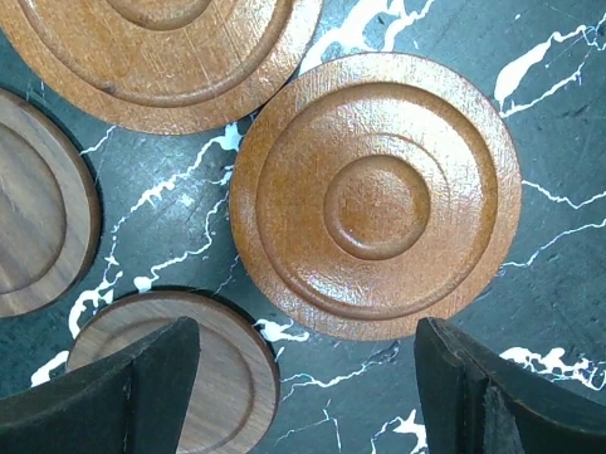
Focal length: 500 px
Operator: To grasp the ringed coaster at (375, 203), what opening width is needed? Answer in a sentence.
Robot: The physical width of the ringed coaster at (375, 203) comes out to 107 millimeters.
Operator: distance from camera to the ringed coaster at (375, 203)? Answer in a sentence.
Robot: Relative to the camera, the ringed coaster at (375, 203) sits at a depth of 190 millimeters.
